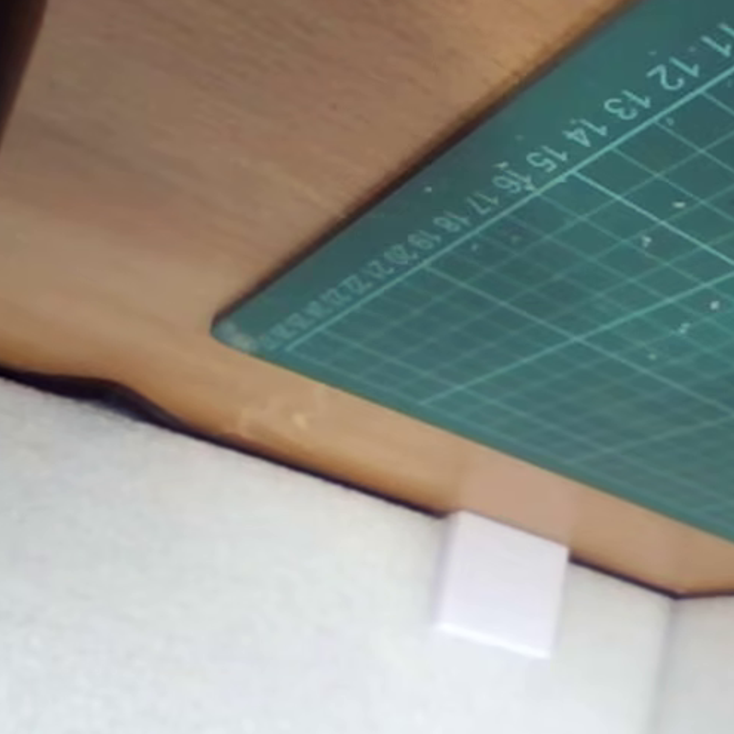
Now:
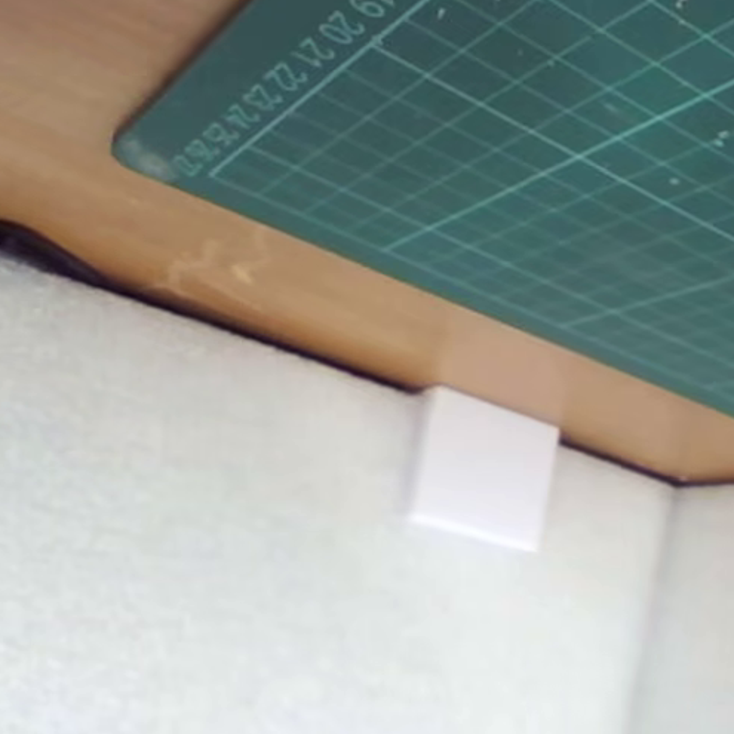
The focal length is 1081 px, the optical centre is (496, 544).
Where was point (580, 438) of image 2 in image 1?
[587, 556]
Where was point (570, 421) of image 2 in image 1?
[577, 542]
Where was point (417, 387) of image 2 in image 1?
[443, 512]
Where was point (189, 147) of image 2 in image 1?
[273, 329]
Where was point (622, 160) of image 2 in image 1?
[610, 342]
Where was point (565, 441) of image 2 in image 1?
[574, 559]
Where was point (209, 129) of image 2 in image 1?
[291, 318]
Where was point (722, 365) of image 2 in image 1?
[704, 493]
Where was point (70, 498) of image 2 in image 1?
[149, 611]
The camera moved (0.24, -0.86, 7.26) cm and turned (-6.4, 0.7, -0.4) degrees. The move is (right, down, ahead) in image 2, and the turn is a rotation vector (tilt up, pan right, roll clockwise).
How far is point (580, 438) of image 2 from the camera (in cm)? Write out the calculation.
Same point in image 1: (587, 556)
Lens distortion: small
Corrected for the turn = (587, 556) rotated by (6.4, -0.7, 0.4) degrees = (574, 436)
Shift in x = 574 - 580 = -6 px, too small to triangulate
Depth by eye ≈ 57.8 cm
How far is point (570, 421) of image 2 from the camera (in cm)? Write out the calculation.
Same point in image 1: (577, 542)
Lens distortion: small
Corrected for the turn = (577, 542) rotated by (6.4, -0.7, 0.4) degrees = (565, 421)
Shift in x = 565 - 570 = -5 px, too small to triangulate
Depth by eye ≈ 55.5 cm
